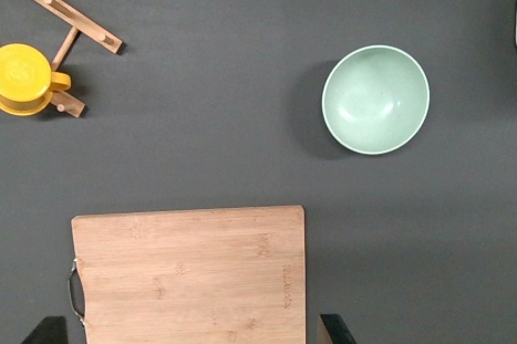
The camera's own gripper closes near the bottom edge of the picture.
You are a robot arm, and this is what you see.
gripper pushed 240 millimetres where it points... still short of the yellow cup? Write 1 for yes and 0 for no.
=> 1
Sideways adjustment for the yellow cup? No need to be exact.
=> Just about 213 millimetres to the left.
